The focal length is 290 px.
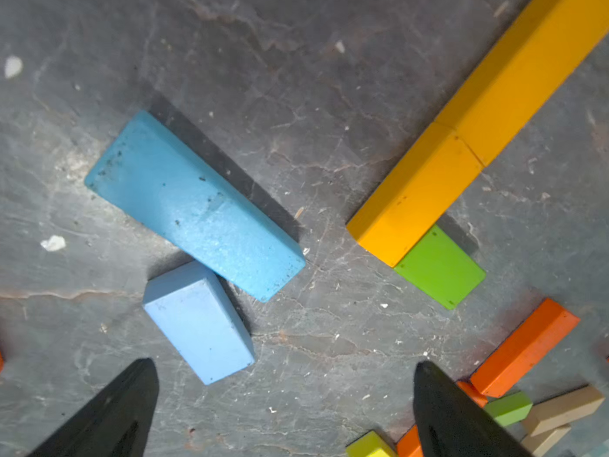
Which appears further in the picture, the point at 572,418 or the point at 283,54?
the point at 572,418

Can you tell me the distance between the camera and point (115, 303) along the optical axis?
5.05 inches

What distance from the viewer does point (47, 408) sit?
0.475 ft

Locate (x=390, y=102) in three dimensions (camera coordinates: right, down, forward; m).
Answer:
(0.036, -0.050, 0.124)

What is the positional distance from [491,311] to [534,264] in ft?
0.139

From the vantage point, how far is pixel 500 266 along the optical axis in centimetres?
20.5

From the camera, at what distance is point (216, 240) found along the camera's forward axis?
11.4cm

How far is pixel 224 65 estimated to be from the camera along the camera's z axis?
9.7 cm

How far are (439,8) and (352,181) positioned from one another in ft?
0.229

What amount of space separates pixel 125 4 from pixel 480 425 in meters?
0.143

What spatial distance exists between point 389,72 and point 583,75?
10.7cm

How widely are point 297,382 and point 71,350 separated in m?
0.131

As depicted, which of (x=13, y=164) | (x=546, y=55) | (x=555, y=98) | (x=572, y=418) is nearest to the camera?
(x=13, y=164)

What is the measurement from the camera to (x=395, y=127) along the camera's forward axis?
13.1 centimetres

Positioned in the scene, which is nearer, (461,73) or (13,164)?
(13,164)

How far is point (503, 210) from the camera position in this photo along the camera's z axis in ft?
0.589

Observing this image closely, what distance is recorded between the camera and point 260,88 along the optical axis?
0.105 meters

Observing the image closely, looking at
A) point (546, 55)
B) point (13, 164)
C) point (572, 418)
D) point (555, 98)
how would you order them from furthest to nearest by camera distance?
point (572, 418)
point (555, 98)
point (546, 55)
point (13, 164)

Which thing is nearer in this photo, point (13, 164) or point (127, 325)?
point (13, 164)

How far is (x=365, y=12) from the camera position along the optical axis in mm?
104

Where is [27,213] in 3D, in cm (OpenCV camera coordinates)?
(-10.3, -0.5, 9.9)

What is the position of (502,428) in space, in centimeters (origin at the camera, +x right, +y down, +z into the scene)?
(4.5, 4.3, 7.4)

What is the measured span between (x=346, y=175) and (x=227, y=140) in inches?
2.20
